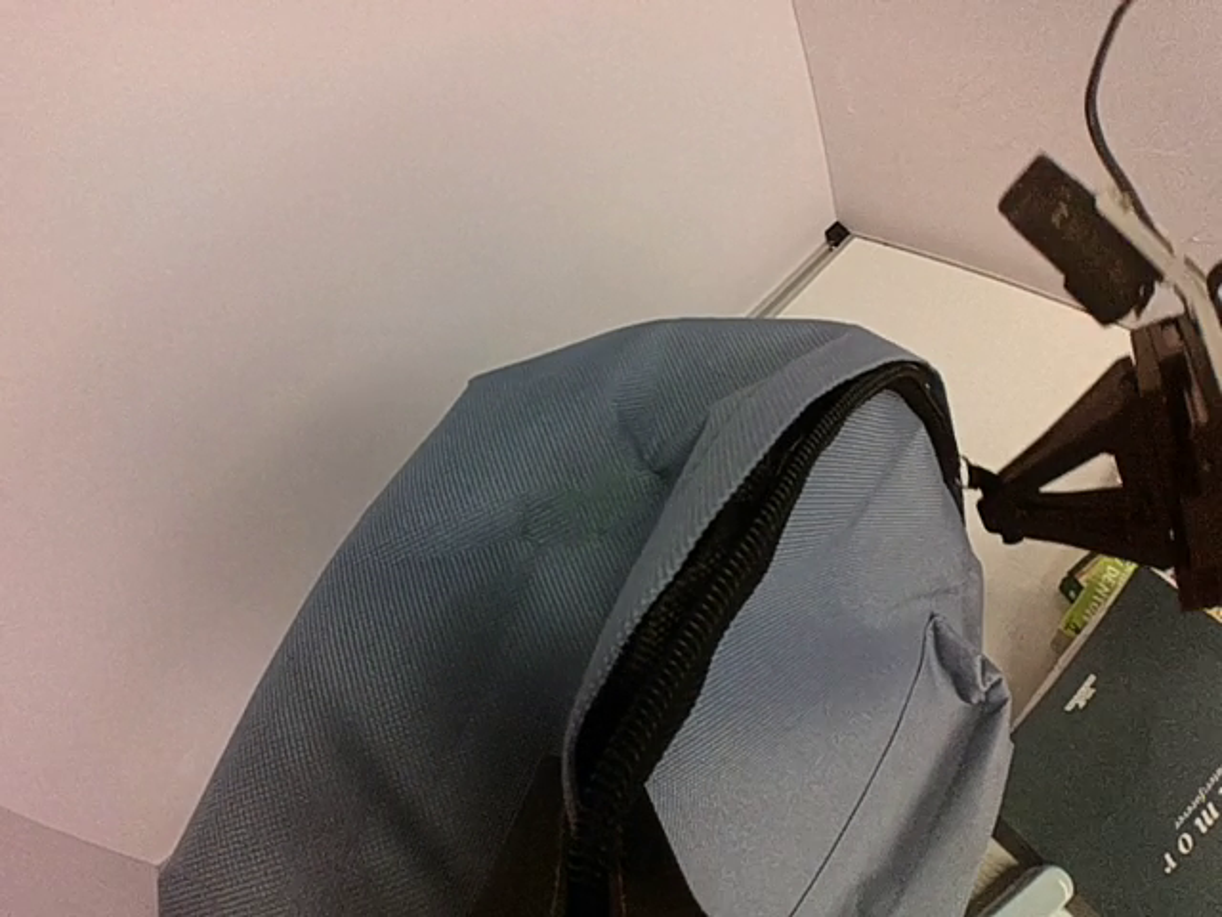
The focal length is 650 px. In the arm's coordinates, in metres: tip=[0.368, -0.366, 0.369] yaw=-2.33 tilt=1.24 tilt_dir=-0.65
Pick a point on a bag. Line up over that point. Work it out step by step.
Bag: pixel (634, 658)
Going straight down, the gripper lands at: (691, 846)
Gap right in the picture ≈ 0.010 m, after correcting for the viewing angle (in raw pixels, the point is left of the landing spot)
Gap up in the picture ≈ 0.014 m
Picture right, in the arm's axes = (cos(yaw), sin(yaw)) = (cos(-2.33), sin(-2.33)) = (-0.688, -0.725)
Picture up, in the arm's axes = (-sin(yaw), cos(yaw)) = (0.725, -0.688)
Move = gap right × picture right + gap up × picture up = 0.010 × (-0.688, -0.725) + 0.014 × (0.725, -0.688) = (0.003, -0.017) m
Goal = tip + move = (0.368, -0.366) + (0.003, -0.017) = (0.371, -0.383) m
Length of the move = √(0.003² + (-0.017)²) = 0.017 m
Already lined up (within 0.02 m)? 0.017 < 0.02, so yes
